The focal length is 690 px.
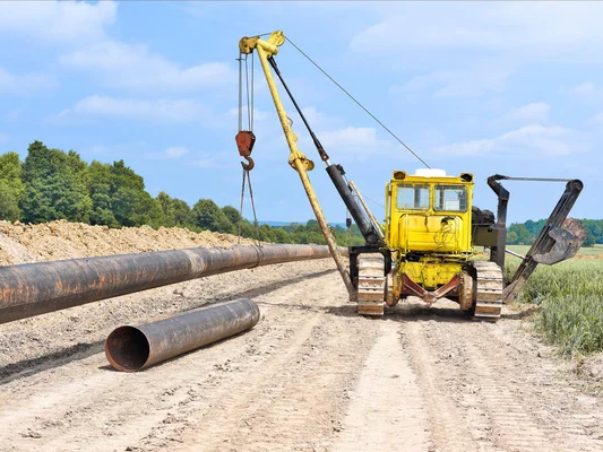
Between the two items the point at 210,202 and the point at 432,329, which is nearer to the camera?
the point at 432,329

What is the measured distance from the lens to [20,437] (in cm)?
633

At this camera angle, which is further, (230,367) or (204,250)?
(204,250)

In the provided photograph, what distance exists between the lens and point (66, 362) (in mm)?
9766

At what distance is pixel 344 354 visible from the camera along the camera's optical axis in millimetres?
10637

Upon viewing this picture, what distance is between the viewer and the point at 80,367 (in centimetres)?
931

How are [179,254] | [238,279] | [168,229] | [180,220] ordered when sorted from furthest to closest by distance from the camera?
[180,220] → [168,229] → [238,279] → [179,254]

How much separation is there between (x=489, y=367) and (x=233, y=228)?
50710mm

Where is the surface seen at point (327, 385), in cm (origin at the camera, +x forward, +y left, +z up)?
(838, -32, -195)

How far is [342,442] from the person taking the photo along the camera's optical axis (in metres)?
6.20

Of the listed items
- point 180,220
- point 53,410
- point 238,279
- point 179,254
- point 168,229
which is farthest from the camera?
point 180,220

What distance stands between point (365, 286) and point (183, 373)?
634 centimetres

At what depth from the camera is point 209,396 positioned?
7.77 metres

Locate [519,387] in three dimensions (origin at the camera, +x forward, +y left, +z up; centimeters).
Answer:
(867, -277, -205)

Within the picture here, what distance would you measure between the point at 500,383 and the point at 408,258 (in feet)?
23.0

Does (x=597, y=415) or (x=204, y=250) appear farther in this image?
(x=204, y=250)

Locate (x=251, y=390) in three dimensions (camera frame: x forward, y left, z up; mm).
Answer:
(8068, 583, -1931)

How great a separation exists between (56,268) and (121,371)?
1581mm

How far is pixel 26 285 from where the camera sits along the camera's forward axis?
821 centimetres

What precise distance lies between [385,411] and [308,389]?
3.93 ft

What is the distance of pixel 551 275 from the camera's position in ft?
73.2

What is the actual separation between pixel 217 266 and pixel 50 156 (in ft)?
129

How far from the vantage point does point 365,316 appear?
1524 cm
